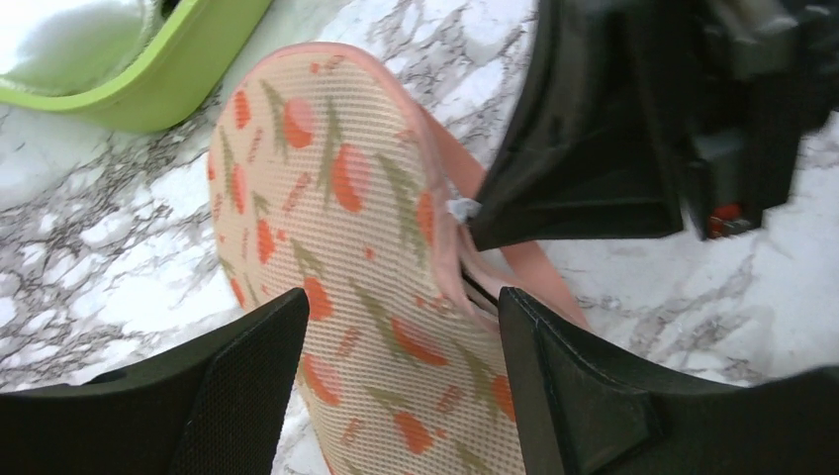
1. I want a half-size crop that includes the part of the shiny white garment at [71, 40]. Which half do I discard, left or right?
right
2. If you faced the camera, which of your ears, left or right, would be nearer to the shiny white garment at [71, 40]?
right
